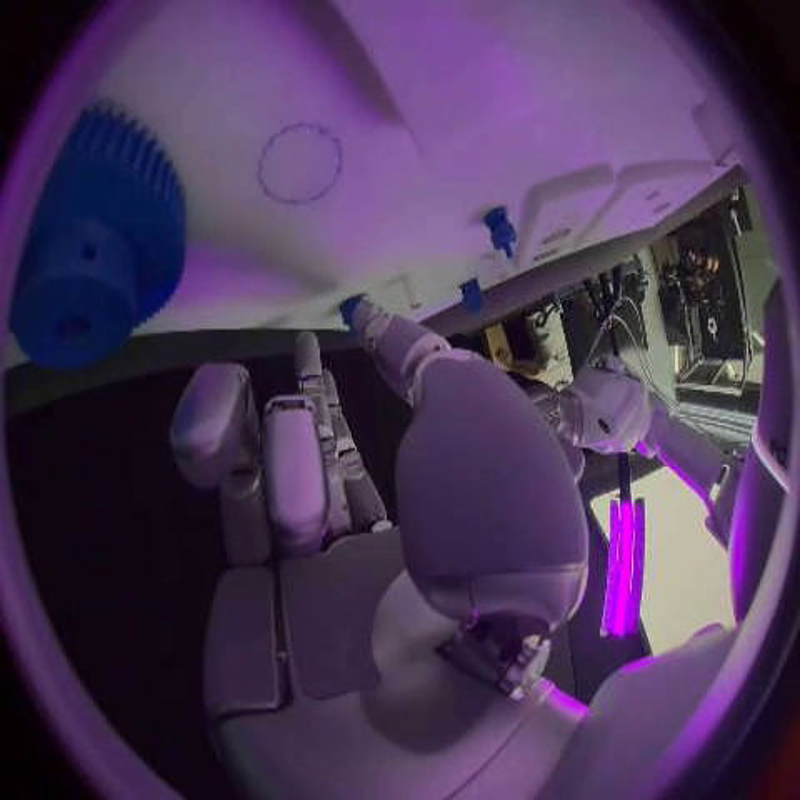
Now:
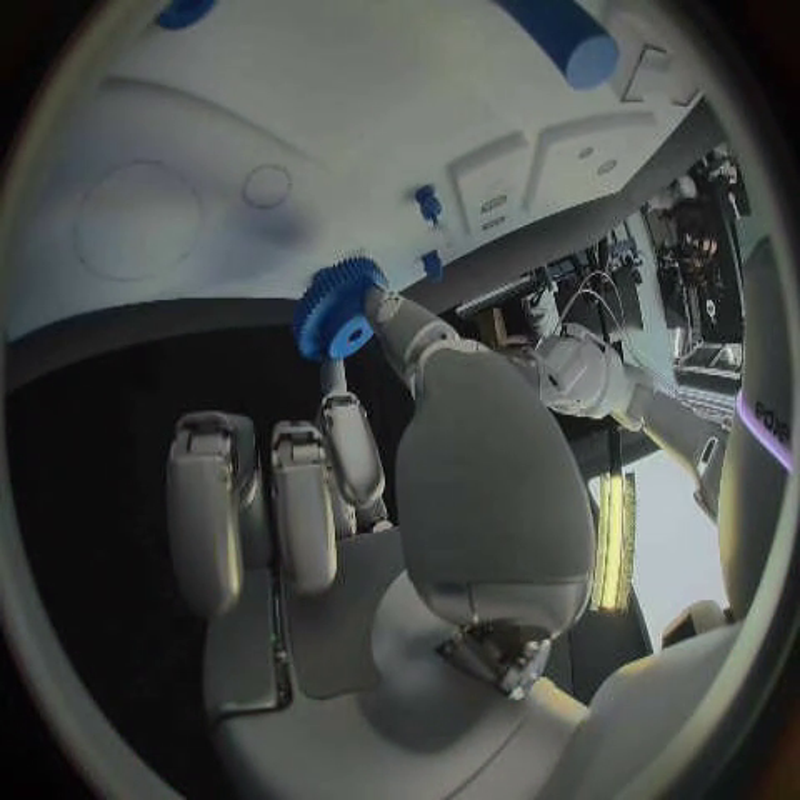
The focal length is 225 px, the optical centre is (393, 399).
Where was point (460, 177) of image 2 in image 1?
[542, 208]
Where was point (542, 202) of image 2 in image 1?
[594, 234]
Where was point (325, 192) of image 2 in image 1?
[388, 193]
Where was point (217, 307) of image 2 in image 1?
[216, 337]
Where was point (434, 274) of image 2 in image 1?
[470, 303]
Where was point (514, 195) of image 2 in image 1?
[576, 229]
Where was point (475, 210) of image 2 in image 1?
[536, 241]
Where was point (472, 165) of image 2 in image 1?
[559, 193]
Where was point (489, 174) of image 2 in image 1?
[570, 205]
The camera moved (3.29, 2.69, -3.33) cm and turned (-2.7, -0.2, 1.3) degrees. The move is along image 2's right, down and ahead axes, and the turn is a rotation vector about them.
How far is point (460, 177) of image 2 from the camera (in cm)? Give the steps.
In image 1: (542, 208)
Lens distortion: too large to triangulate
Estimated depth: about 11.2 cm
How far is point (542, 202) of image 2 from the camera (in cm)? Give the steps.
In image 1: (594, 234)
Lens distortion: too large to triangulate
Estimated depth: about 16.4 cm
